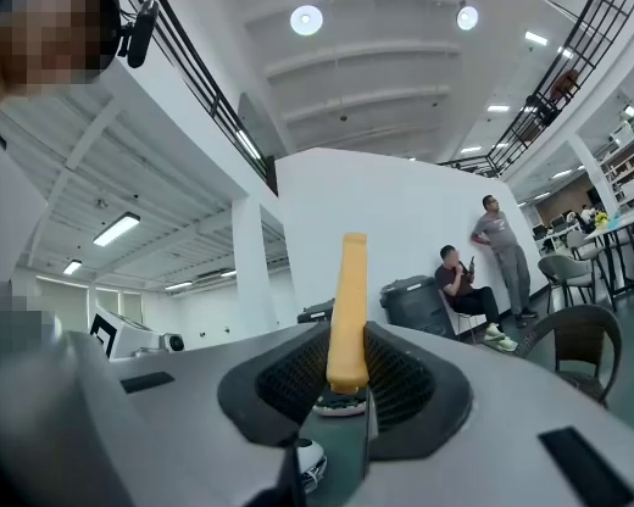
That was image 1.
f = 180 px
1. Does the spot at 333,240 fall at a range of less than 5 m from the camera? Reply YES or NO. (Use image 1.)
YES
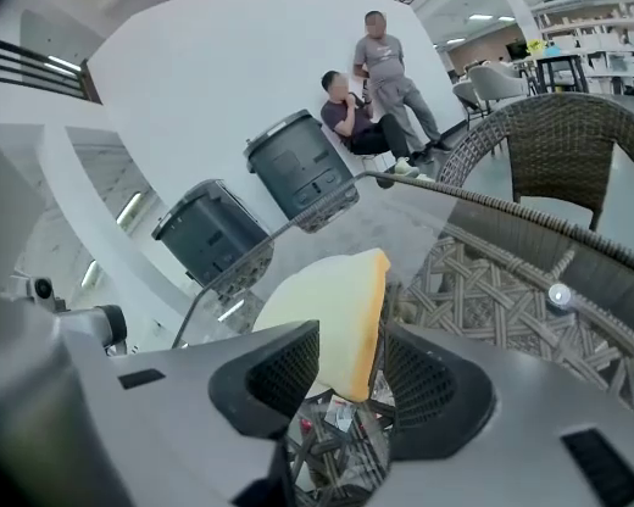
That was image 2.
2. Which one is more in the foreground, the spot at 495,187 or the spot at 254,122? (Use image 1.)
The spot at 495,187
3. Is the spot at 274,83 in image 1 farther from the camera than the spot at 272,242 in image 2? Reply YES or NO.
YES
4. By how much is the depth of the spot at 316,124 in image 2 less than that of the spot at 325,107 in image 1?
3.26 m
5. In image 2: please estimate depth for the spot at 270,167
~1.11 m
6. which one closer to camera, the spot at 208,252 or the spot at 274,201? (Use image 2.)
The spot at 208,252
